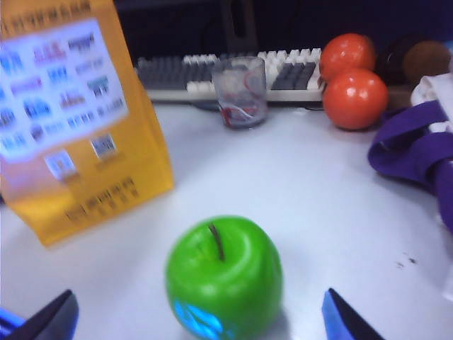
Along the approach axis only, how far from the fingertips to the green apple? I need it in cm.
6.3
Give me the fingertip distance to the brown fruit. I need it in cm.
41.8
